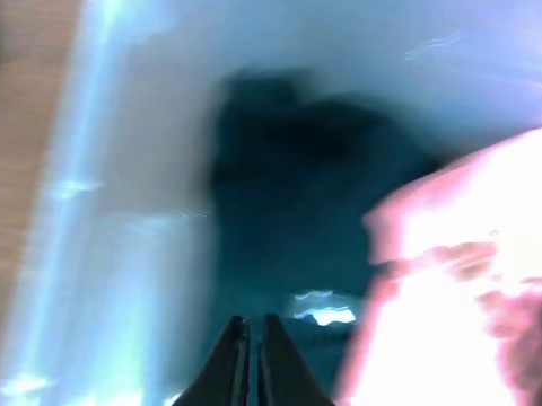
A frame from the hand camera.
* **distance from camera to the surface at (58, 100) (inches):** 8.8
* **depth to the surface at (316, 17) (inches):** 9.4
* **depth at the surface at (94, 287) (inches):** 8.5
